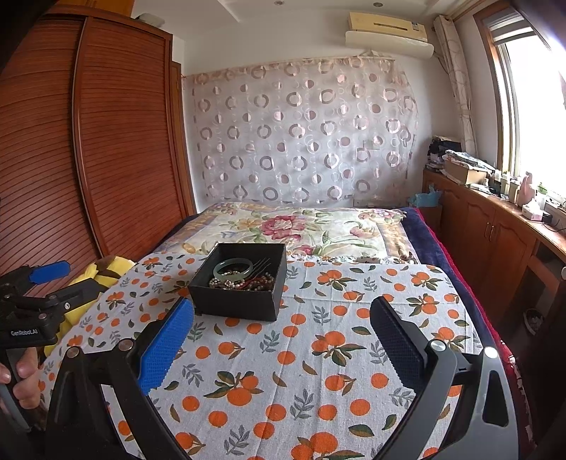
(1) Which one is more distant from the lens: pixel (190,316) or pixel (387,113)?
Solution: pixel (387,113)
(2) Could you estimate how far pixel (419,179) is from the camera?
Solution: 184.6 centimetres
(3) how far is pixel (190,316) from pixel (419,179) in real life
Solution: 235.6 centimetres
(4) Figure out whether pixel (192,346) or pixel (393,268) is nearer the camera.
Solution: pixel (192,346)
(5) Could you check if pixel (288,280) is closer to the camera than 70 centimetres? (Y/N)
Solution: Y
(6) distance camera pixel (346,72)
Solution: 154.4 centimetres
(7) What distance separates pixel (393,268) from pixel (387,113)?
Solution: 193.9 centimetres
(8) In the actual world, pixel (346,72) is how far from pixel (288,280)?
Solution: 210.0 centimetres
